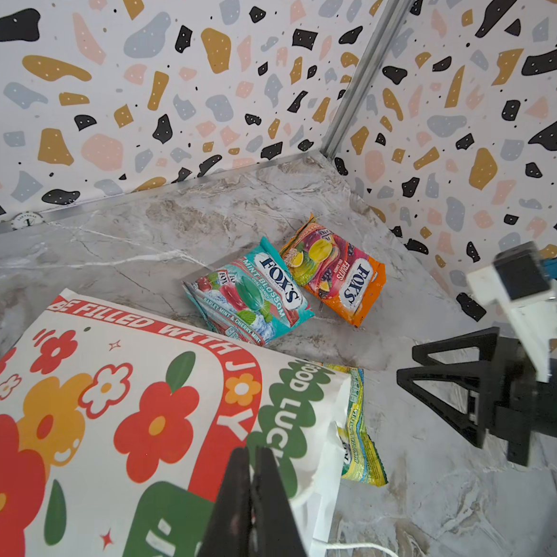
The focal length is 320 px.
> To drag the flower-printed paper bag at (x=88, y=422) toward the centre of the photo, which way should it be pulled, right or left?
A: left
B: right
B
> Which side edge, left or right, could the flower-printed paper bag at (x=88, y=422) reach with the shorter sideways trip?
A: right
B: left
B
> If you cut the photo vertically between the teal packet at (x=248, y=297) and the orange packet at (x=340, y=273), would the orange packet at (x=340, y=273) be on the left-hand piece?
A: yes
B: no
B
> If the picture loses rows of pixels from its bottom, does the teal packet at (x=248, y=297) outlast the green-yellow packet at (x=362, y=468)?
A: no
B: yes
B
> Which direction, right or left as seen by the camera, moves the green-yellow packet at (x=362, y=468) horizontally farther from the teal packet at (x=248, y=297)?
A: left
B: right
B
